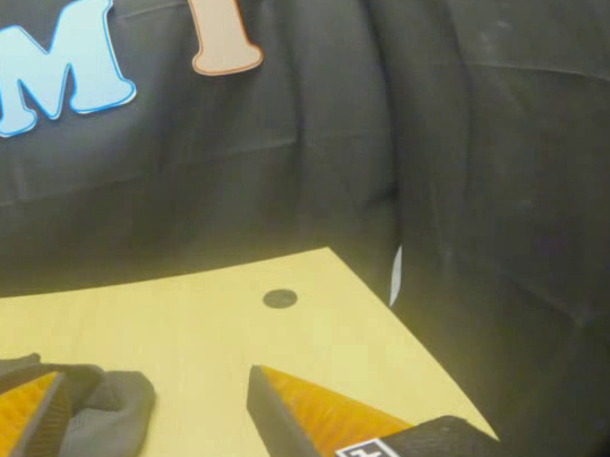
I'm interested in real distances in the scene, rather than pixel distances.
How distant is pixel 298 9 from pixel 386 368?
810 millimetres

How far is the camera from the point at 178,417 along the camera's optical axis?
0.316 m

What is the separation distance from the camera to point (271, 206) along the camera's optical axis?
0.832m

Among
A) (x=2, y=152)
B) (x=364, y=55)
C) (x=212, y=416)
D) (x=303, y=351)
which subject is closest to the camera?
(x=212, y=416)

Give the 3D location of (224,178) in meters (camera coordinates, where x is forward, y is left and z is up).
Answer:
(0.772, 0.173, 0.125)

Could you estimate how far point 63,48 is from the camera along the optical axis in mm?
543

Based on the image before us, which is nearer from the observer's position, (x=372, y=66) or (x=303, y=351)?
(x=303, y=351)

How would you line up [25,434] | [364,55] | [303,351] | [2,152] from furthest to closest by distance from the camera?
[364,55]
[2,152]
[303,351]
[25,434]

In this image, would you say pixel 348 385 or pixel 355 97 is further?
pixel 355 97

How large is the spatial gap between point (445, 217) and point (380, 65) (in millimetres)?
412

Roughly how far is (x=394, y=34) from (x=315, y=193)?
1.535 feet

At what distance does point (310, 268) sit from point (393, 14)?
63.9 cm

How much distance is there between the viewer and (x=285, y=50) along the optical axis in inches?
29.46

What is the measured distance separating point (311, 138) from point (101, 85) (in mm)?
484

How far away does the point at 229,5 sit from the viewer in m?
0.657

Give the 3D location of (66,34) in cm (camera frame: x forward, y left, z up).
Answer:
(53.6, 45.0, 48.0)

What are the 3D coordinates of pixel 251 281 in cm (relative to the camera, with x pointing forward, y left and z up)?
(62.3, 9.0, -10.4)

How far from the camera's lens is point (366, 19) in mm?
740

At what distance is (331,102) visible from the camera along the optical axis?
79.8cm

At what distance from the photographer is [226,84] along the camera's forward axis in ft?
2.354

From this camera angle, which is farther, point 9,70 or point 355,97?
point 355,97

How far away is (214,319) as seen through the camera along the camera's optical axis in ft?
1.656

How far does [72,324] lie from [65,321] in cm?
1.8
